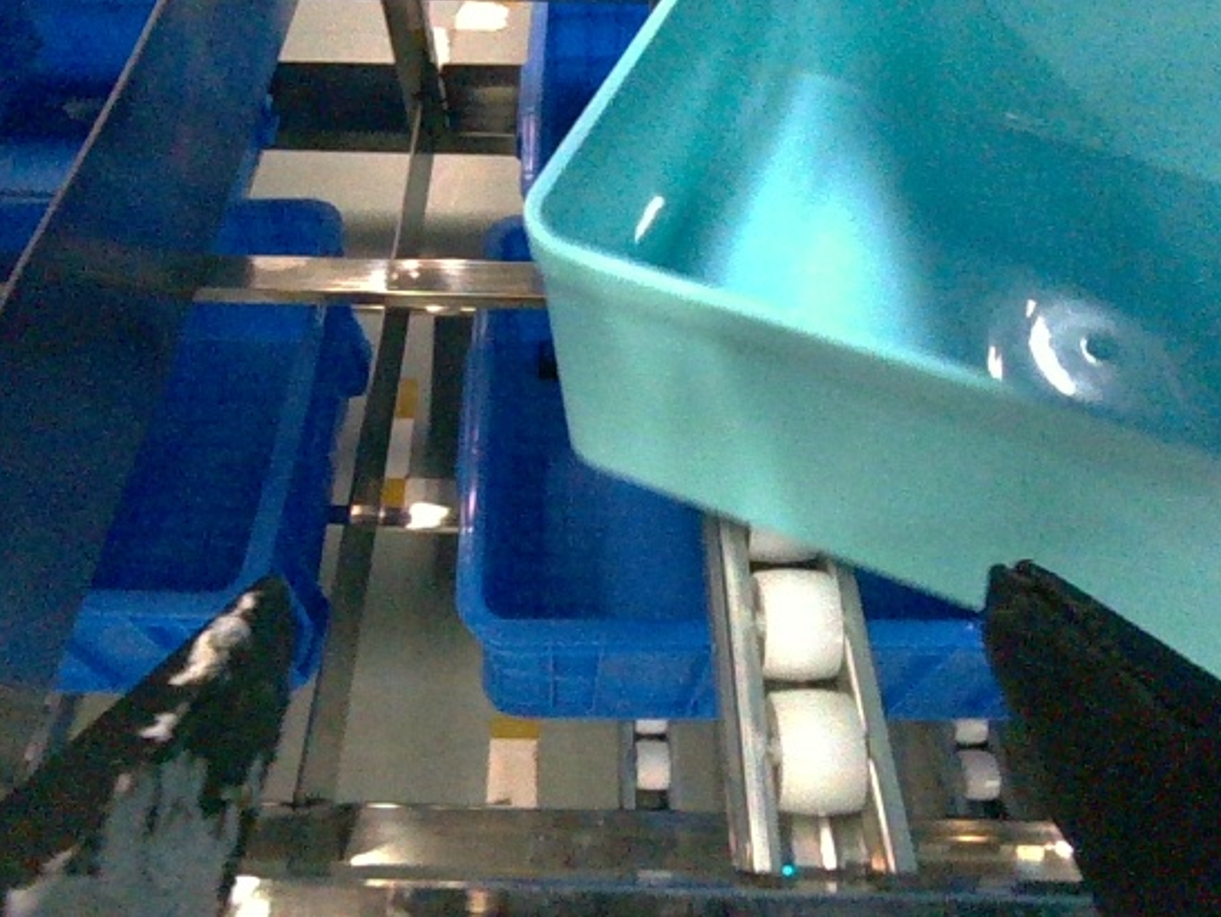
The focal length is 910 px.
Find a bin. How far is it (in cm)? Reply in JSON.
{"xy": [909, 289], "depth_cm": 35.2}
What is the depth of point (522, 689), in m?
0.56
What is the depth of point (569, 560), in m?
0.67
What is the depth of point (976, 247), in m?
0.36
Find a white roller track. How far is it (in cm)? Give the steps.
Location: (797, 649)
Edges: (797, 570), (803, 684)
Apparent span = √((803 − 797)² + (684 − 570)²) = 114 px
Real span ≈ 3.1 cm
Depth = focal length × real span ÷ apparent span = 910 × 3.1 ÷ 114 = 24.7 cm
